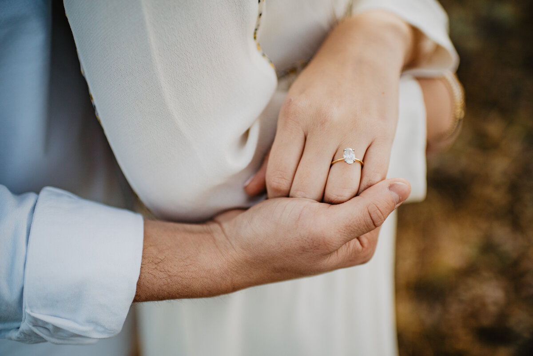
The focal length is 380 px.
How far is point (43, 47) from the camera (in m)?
0.178
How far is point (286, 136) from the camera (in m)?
0.180
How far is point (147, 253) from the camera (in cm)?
17.4
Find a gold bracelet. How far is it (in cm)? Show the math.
Position in the image: (456, 101)
Edges: (453, 73), (458, 130)
Apparent size = √((458 - 453)² + (130 - 73)²) = 57 px
Physical size ≈ 4.3 cm
Distance = focal length · physical size / apparent size = 380 · 4.3 / 57 = 28.7 cm
